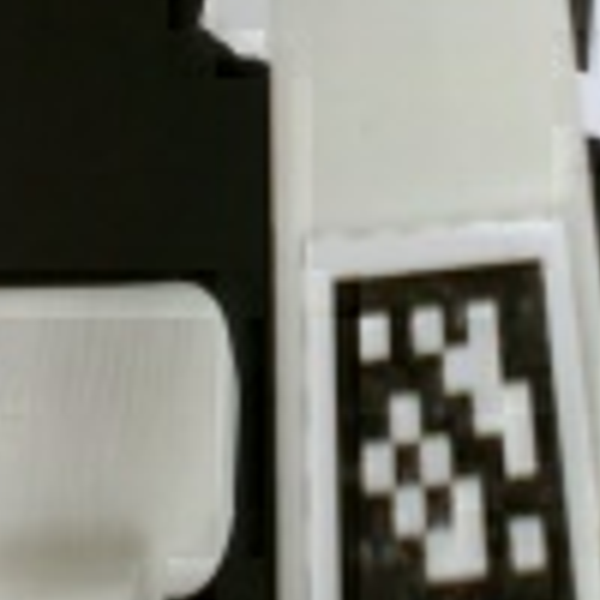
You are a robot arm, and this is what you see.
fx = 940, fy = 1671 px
- distance from camera to the spot at <141, 213>?
[A] 36 cm [B] 23 cm
- B
- Which has the lower depth value, the spot at <207, 555> or the spot at <261, 147>?
[A] the spot at <207, 555> [B] the spot at <261, 147>
- A
- Estimate the true distance between the spot at <183, 267> and the spot at <207, 555>.
[A] 2 cm [B] 1 cm [C] 5 cm
- C
- Please tell me the depth of the spot at <135, 159> as seen from the camera.
[A] 44 cm [B] 24 cm [C] 13 cm
- B
- How far from the camera would you say the spot at <195, 255> is?
[A] 23 cm [B] 7 cm [C] 4 cm [D] 13 cm
- A
- depth from camera for the spot at <117, 225>
[A] 16 cm [B] 11 cm [C] 23 cm [D] 34 cm
- C
- How much distance separates the camera from the spot at <183, 267>?
[A] 4 cm [B] 7 cm [C] 23 cm [D] 13 cm
- C
- In three-dimensional space, how far apart are the spot at <195, 255> and the spot at <135, 159>?
[A] 1 cm [B] 2 cm [C] 6 cm [D] 4 cm
- B
